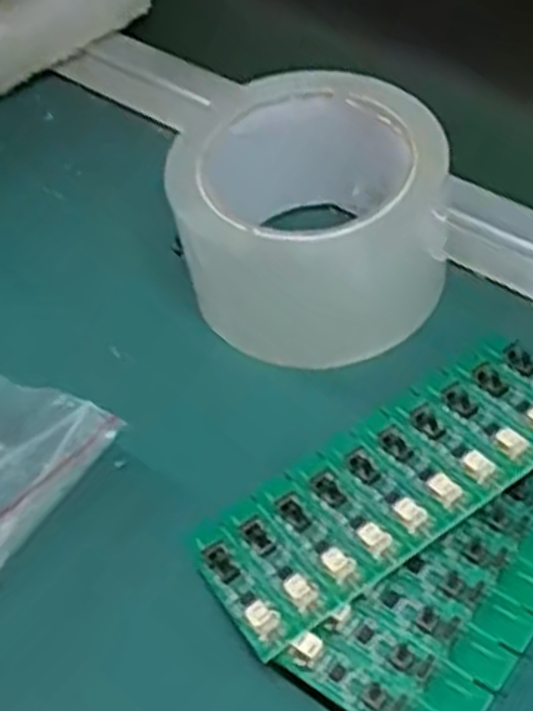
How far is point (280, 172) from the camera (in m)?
0.355
